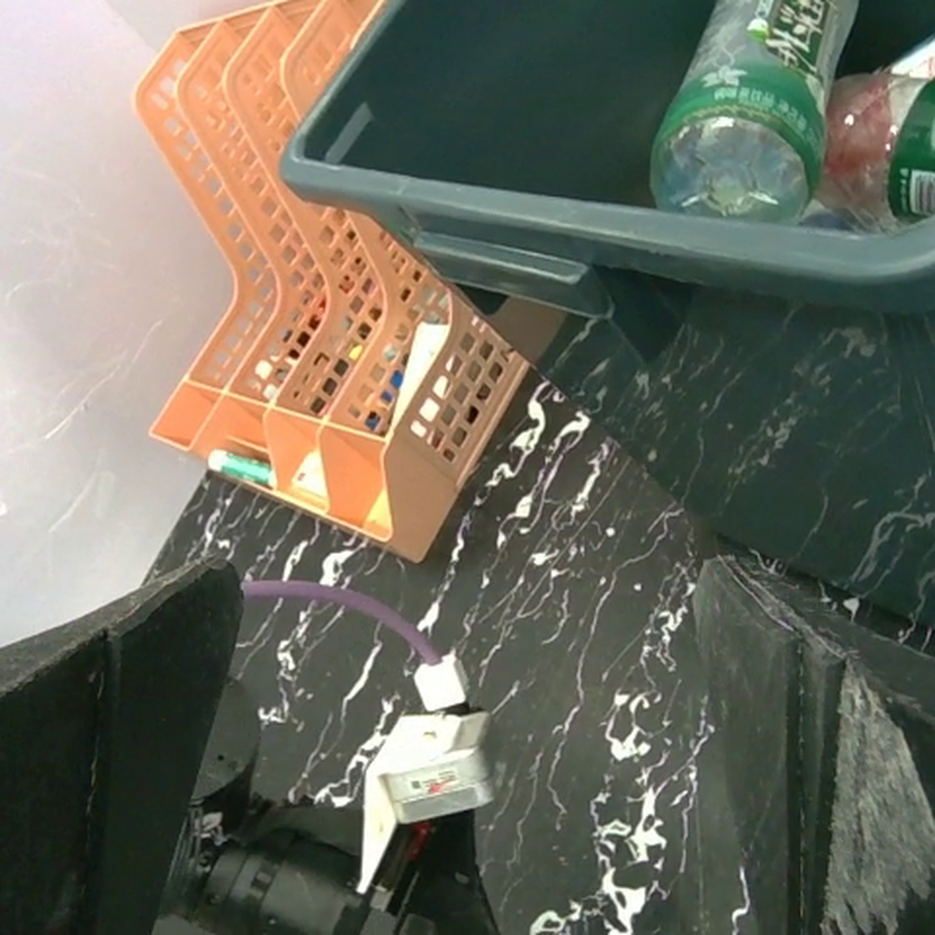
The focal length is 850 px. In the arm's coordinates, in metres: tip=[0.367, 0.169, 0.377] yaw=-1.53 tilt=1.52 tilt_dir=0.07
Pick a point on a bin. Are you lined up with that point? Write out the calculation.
Bin: pixel (891, 398)
Where the gripper would land if it went straight down: (902, 886)
Error right in the picture ≈ 0.073 m
Error up in the picture ≈ 0.072 m
Picture right, in the arm's axes = (cos(yaw), sin(yaw)) = (cos(-1.53), sin(-1.53)) = (0.041, -0.999)
Picture up, in the arm's axes = (-sin(yaw), cos(yaw)) = (0.999, 0.041)
Move = error right × picture right + error up × picture up = 0.073 × (0.041, -0.999) + 0.072 × (0.999, 0.041) = (0.075, -0.070) m
Target = tip + move = (0.367, 0.169) + (0.075, -0.070) = (0.442, 0.099) m
Length of the move = √(0.075² + (-0.070)²) = 0.103 m
Lined up (within 0.02 m)? 0.103 ≥ 0.02, so no
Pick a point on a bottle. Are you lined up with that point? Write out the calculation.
Bottle: pixel (743, 131)
Where the gripper would land if it went straight down: (902, 886)
Error right in the picture ≈ 0.060 m, ignoring height (the point only appears left of the landing spot because of the viewpoint)
Error up in the picture ≈ 0.208 m
Picture right, in the arm's axes = (cos(yaw), sin(yaw)) = (cos(-1.53), sin(-1.53)) = (0.041, -0.999)
Picture up, in the arm's axes = (-sin(yaw), cos(yaw)) = (0.999, 0.041)
Move = error right × picture right + error up × picture up = 0.060 × (0.041, -0.999) + 0.208 × (0.999, 0.041) = (0.210, -0.051) m
Target = tip + move = (0.367, 0.169) + (0.210, -0.051) = (0.577, 0.118) m
Length of the move = √(0.210² + (-0.051)²) = 0.216 m
Lined up (within 0.02 m)? 0.216 ≥ 0.02, so no
